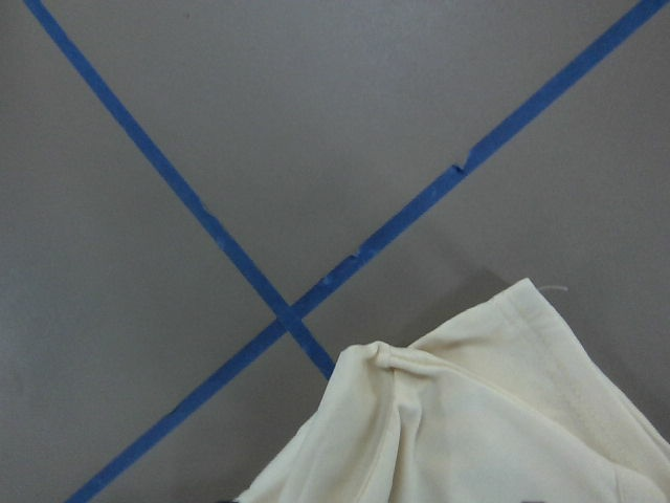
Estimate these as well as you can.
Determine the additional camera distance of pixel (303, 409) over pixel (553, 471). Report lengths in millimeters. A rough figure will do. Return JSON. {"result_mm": 45}
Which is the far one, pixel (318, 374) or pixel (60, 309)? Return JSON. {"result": "pixel (60, 309)"}
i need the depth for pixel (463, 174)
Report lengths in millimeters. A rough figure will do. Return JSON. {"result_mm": 261}
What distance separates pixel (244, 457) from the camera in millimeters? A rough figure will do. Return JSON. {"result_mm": 285}
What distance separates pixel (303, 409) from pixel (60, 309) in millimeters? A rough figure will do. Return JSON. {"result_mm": 176}
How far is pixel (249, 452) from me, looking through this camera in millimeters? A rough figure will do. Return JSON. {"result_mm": 285}
